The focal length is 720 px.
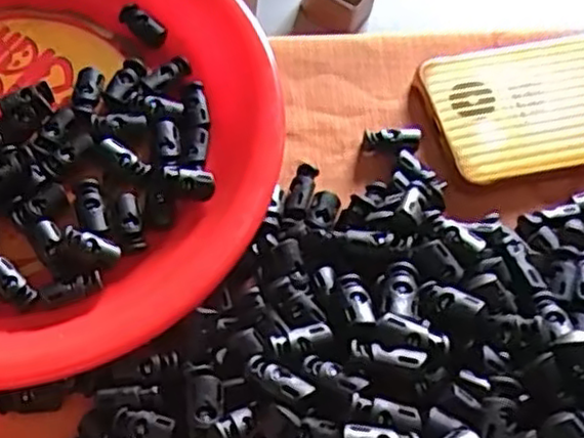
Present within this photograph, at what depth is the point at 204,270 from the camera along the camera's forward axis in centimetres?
30.8

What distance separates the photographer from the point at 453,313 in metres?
0.29

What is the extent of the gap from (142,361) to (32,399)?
49mm

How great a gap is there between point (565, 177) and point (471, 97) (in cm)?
6.0

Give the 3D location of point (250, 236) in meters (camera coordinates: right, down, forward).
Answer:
(-0.019, 0.008, 0.320)

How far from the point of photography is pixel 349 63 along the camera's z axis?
1.305 ft

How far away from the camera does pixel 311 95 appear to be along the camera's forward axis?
0.39 m

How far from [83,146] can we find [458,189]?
0.598 feet

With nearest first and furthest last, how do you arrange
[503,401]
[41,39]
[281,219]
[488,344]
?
[503,401]
[488,344]
[281,219]
[41,39]

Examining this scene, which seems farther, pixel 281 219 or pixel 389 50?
pixel 389 50

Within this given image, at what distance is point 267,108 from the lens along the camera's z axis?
1.147 feet

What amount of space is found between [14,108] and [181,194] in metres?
0.09

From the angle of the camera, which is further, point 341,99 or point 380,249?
point 341,99

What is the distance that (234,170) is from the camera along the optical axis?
341 mm

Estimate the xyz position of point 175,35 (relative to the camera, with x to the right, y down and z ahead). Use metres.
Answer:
(-0.063, -0.099, 0.386)

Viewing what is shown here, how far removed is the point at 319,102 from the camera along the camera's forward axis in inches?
15.17

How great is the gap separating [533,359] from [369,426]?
0.226ft

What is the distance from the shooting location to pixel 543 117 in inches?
15.27

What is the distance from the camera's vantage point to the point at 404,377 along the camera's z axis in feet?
0.88

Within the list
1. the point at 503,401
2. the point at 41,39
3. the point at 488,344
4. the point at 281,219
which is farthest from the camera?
the point at 41,39

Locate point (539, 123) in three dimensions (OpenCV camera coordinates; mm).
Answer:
(123, -48, 387)

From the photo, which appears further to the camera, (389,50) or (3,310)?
(389,50)

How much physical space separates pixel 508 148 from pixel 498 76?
0.141ft
